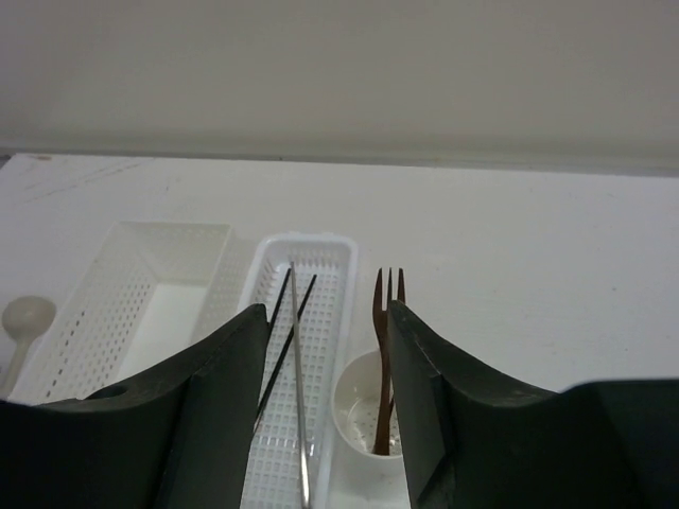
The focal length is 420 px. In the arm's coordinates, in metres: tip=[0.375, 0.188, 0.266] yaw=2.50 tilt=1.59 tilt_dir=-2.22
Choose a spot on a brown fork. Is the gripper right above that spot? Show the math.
Brown fork: pixel (380, 429)
Going straight down, the gripper lands at: (360, 453)
Error right in the picture ≈ 0.013 m
Error up in the picture ≈ 0.022 m
Picture right, in the arm's axes = (cos(yaw), sin(yaw)) = (cos(2.50), sin(2.50)) = (-0.801, 0.598)
Picture up, in the arm's axes = (-sin(yaw), cos(yaw)) = (-0.598, -0.801)
Move = error right · picture right + error up · picture up = 0.013 · (-0.801, 0.598) + 0.022 · (-0.598, -0.801) = (-0.024, -0.010) m
Goal = tip + move = (0.375, 0.188) + (-0.024, -0.010) = (0.351, 0.178) m
Length of the move = √((-0.024)² + (-0.010)²) = 0.026 m
Lined up (within 0.02 m)? 0.026 ≥ 0.02, so no
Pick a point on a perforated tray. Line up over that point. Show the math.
Perforated tray: pixel (329, 257)
Going straight down, the gripper lands at: (360, 453)
Error right in the picture ≈ -0.028 m
Error up in the picture ≈ 0.210 m
Picture right, in the arm's axes = (cos(yaw), sin(yaw)) = (cos(2.50), sin(2.50)) = (-0.801, 0.598)
Picture up, in the arm's axes = (-sin(yaw), cos(yaw)) = (-0.598, -0.801)
Move = error right · picture right + error up · picture up = -0.028 · (-0.801, 0.598) + 0.210 · (-0.598, -0.801) = (-0.103, -0.185) m
Goal = tip + move = (0.375, 0.188) + (-0.103, -0.185) = (0.272, 0.003) m
Length of the move = √((-0.103)² + (-0.185)²) = 0.212 m
Lined up before moving (within 0.02 m)? 0.212 ≥ 0.02, so no
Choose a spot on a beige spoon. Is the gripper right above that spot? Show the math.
Beige spoon: pixel (27, 315)
Going straight down, the gripper lands at: (360, 453)
Error right in the picture ≈ -0.345 m
Error up in the picture ≈ 0.156 m
Picture right, in the arm's axes = (cos(yaw), sin(yaw)) = (cos(2.50), sin(2.50)) = (-0.801, 0.598)
Picture up, in the arm's axes = (-sin(yaw), cos(yaw)) = (-0.598, -0.801)
Move = error right · picture right + error up · picture up = -0.345 · (-0.801, 0.598) + 0.156 · (-0.598, -0.801) = (0.183, -0.331) m
Goal = tip + move = (0.375, 0.188) + (0.183, -0.331) = (0.558, -0.143) m
Length of the move = √(0.183² + (-0.331)²) = 0.378 m
Lined up (within 0.02 m)? 0.378 ≥ 0.02, so no
